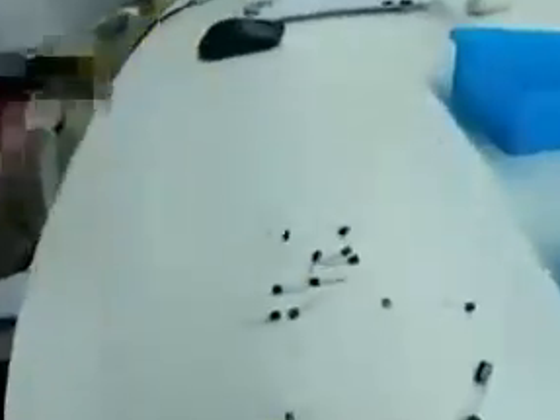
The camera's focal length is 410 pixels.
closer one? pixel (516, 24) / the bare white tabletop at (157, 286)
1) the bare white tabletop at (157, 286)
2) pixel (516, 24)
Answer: 1) the bare white tabletop at (157, 286)
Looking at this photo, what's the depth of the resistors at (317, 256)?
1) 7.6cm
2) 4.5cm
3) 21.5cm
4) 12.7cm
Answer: 3) 21.5cm
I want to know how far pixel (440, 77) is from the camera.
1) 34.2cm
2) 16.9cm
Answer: 1) 34.2cm
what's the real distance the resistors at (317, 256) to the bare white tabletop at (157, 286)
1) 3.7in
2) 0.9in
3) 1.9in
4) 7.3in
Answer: 1) 3.7in
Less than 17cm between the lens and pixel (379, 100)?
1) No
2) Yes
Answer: 1) No
